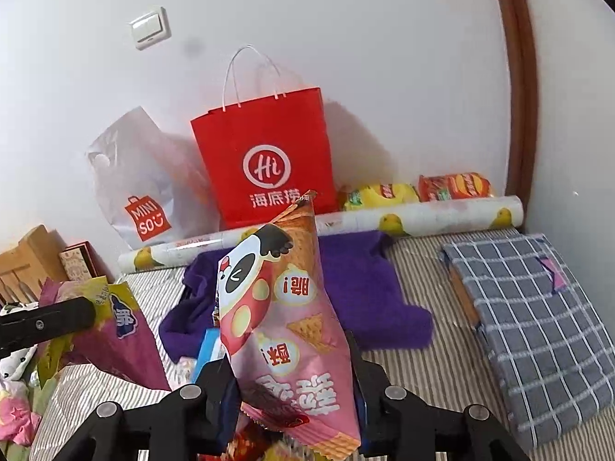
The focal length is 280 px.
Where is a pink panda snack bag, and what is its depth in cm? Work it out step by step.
Pixel: (288, 321)
Edges: (226, 351), (339, 323)
Apparent span = sqrt((339 - 226)^2 + (351 - 323)^2) = 116 px
True span: about 3.9 cm
Distance = focal length * true span / apparent span = 280 * 3.9 / 116 = 9.4 cm
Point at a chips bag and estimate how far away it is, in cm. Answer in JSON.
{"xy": [122, 335], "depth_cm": 15.1}
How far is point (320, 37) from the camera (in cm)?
41.9
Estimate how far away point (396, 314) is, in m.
0.333
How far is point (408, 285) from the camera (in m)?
0.415
